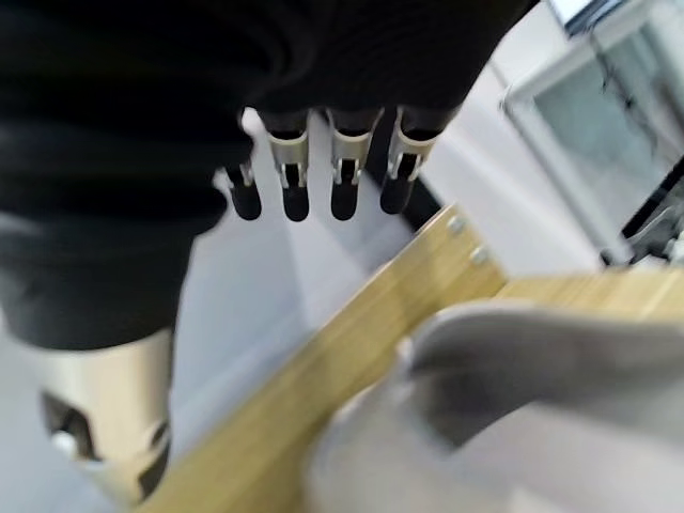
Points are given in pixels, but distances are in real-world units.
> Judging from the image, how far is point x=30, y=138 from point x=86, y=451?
60 millimeters
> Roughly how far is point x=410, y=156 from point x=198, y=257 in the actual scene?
264 millimeters
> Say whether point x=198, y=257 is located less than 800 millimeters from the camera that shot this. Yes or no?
yes
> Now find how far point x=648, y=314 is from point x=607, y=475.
108 millimeters
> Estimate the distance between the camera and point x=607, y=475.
127 millimeters
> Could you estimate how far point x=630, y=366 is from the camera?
144 millimeters
